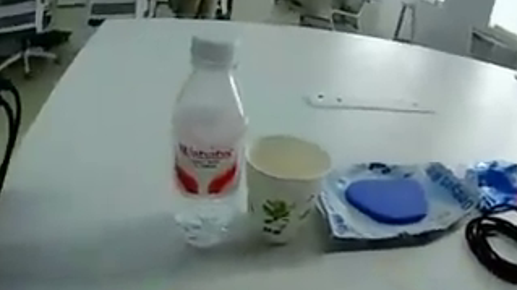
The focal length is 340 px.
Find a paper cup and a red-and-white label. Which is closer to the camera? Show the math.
Paper cup: pixel (287, 166), depth: about 31.2 cm
Red-and-white label: pixel (205, 170), depth: about 23.8 cm
Depths: 23.8 < 31.2
Answer: red-and-white label
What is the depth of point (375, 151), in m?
0.485
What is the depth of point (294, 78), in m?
0.668
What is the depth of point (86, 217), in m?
0.282
